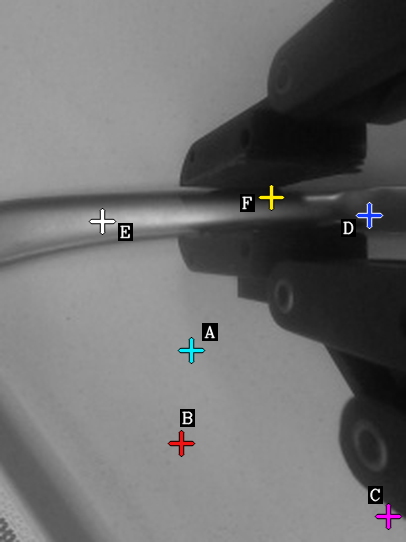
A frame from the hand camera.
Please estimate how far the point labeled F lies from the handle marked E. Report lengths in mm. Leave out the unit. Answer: 40
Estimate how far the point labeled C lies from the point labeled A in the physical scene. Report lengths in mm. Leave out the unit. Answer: 63
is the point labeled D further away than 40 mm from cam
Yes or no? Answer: Yes
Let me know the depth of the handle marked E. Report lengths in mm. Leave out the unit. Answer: 100
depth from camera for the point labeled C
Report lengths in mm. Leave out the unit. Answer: 109
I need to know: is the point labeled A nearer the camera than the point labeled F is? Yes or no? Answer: No
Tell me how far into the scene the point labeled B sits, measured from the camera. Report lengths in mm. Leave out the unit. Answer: 116
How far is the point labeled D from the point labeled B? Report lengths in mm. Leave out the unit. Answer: 75
